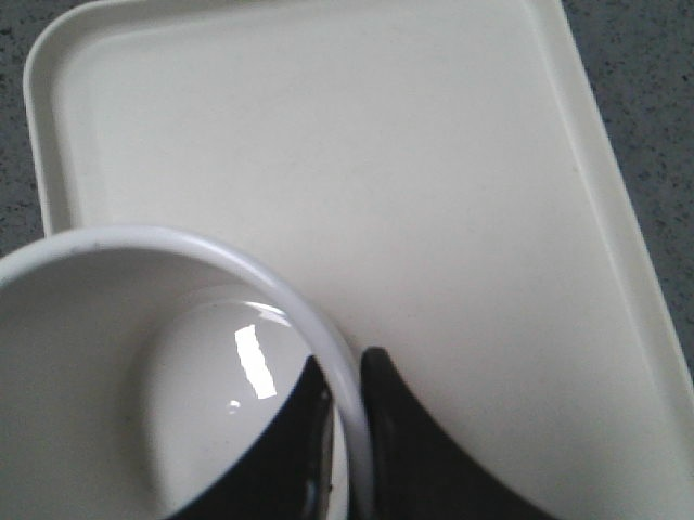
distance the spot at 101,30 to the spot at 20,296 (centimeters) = 14
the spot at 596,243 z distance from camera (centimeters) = 22
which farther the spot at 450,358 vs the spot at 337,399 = spot at 450,358
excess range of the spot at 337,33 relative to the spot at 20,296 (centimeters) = 11
